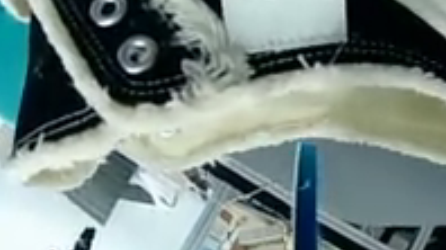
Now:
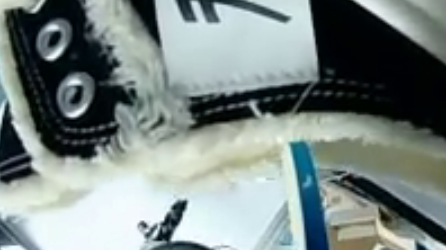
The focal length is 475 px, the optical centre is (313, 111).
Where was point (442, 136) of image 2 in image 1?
[440, 78]
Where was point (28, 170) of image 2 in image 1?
[91, 122]
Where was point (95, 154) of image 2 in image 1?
[170, 99]
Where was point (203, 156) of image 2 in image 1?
[260, 100]
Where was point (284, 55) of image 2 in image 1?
[324, 21]
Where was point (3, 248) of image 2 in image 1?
out of view
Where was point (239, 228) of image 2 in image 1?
out of view
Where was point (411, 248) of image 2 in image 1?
out of view
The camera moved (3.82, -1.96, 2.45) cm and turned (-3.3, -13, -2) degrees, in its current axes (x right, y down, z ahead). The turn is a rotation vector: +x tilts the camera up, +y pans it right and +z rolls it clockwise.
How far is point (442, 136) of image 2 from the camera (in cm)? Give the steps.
Match in image 1: (440, 78)
Lens distortion: small
With the camera's turn undone = (440, 78) rotated by (3.3, 13, 2) degrees = (568, 53)
Shift in x = 568 - 442 = 126 px
Pixels from centre = 568 - 313 = 255 px
Depth = (focal length * move right - pixels from centre * move ahead) / shift = (475 * 3.82 - 255 * 2.45) / 126 = (1814.5 - 624.75) / 126 = 1189.75 / 126 = 9.4 cm
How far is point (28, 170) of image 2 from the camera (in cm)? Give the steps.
Match in image 1: (91, 122)
Lens distortion: too large to triangulate
Depth by eye: about 10.4 cm
